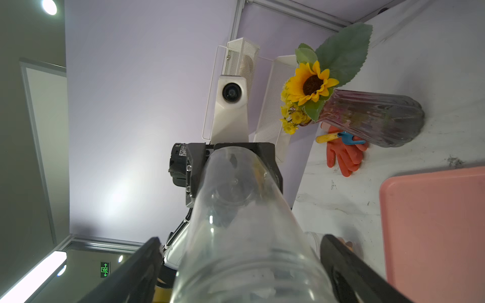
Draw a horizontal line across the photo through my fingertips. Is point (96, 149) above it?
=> yes
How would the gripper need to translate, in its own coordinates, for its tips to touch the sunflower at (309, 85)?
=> 11.6 cm to the right / 4.7 cm up / 24.3 cm forward
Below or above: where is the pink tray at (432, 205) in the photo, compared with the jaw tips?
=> above
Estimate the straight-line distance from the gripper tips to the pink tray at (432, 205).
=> 37.6 cm
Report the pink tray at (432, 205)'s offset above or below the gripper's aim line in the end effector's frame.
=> 12.0 cm down
